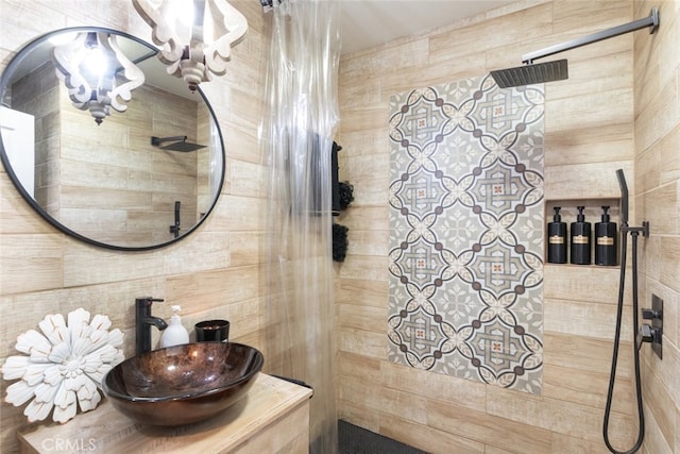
1. Quick one: the black soap dispenser bottle at (606, 240) or the brown glass vessel sink, which is bigger?
the brown glass vessel sink
2. Does the black soap dispenser bottle at (606, 240) have a width larger than 0.16 feet? (yes/no)
yes
3. Distance between the brown glass vessel sink at (183, 381) and the black soap dispenser bottle at (606, 240) please
5.0 feet
4. Quick one: depth of the black soap dispenser bottle at (606, 240)?
4.9 feet
